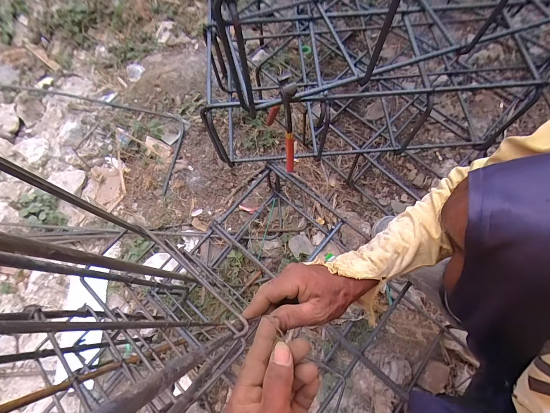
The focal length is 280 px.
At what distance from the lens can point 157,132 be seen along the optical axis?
0.880 m

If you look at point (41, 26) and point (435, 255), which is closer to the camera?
point (435, 255)

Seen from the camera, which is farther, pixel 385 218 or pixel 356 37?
pixel 356 37

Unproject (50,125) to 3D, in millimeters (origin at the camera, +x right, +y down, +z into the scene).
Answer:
(-764, -275, 966)

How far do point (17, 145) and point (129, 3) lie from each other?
67.0 centimetres

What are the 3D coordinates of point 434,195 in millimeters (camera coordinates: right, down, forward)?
(212, -15, 378)

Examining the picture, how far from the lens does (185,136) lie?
908 millimetres

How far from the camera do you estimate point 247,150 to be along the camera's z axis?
87.7cm

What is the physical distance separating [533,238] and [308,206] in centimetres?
65.3

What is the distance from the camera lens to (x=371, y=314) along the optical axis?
393 mm

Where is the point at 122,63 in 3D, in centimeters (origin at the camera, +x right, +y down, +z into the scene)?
(-54.5, -51.2, 101.4)

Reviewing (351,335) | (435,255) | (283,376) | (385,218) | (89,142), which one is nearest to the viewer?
(283,376)

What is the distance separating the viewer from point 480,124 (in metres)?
0.911

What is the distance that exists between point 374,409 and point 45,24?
1.655 m

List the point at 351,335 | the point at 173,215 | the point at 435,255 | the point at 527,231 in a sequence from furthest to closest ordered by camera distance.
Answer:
the point at 173,215, the point at 351,335, the point at 435,255, the point at 527,231

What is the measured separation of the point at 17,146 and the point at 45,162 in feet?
0.362

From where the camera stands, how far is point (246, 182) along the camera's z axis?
83.8cm

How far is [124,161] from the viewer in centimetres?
88.3

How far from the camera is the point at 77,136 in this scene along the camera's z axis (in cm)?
91.4

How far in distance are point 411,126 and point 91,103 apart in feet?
3.505

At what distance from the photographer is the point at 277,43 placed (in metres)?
1.048

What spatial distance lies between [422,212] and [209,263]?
56.0 cm

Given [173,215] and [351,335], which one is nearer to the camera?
[351,335]
